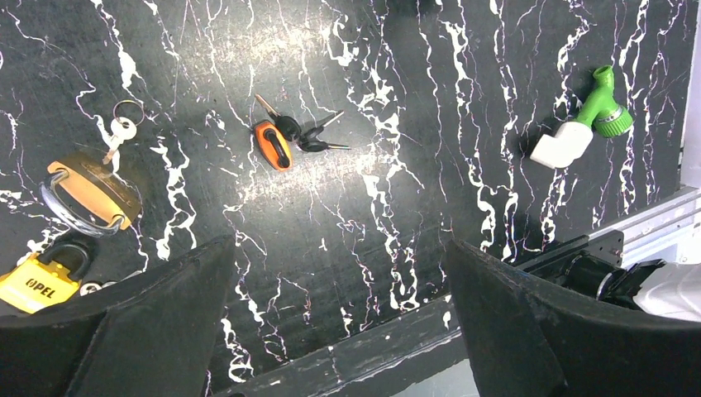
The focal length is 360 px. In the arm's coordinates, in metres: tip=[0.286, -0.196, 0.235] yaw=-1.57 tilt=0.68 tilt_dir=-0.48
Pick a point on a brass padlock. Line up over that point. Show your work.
Brass padlock: at (91, 184)
Going straight down, the gripper lands at: (262, 161)
Offset right in the picture ≈ -0.132 m
Offset up in the picture ≈ -0.001 m
Picture right, in the arm's axes = (cos(yaw), sin(yaw)) = (cos(-1.57), sin(-1.57)) = (0.001, -1.000)
Picture up, in the arm's axes = (-sin(yaw), cos(yaw)) = (1.000, 0.001)
Move = offset right * picture right + offset up * picture up = -0.132 * (0.001, -1.000) + (-0.001) * (1.000, 0.001) = (-0.001, 0.132) m
New position = tip + move = (0.286, -0.196) + (-0.001, 0.132) = (0.285, -0.064) m
Distance to move = sqrt((-0.001)^2 + 0.132^2) = 0.132 m
Lined up before the move (within 0.02 m)? 0.132 >= 0.02, so no
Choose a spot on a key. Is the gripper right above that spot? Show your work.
Key: at (122, 127)
Going straight down, the gripper lands at: (262, 161)
Offset right in the picture ≈ -0.115 m
Offset up in the picture ≈ 0.036 m
Picture right, in the arm's axes = (cos(yaw), sin(yaw)) = (cos(-1.57), sin(-1.57)) = (0.001, -1.000)
Picture up, in the arm's axes = (-sin(yaw), cos(yaw)) = (1.000, 0.001)
Move = offset right * picture right + offset up * picture up = -0.115 * (0.001, -1.000) + 0.036 * (1.000, 0.001) = (0.036, 0.115) m
New position = tip + move = (0.286, -0.196) + (0.036, 0.115) = (0.322, -0.081) m
Distance to move = sqrt(0.036^2 + 0.115^2) = 0.121 m
Lined up (within 0.02 m)? 0.121 >= 0.02, so no
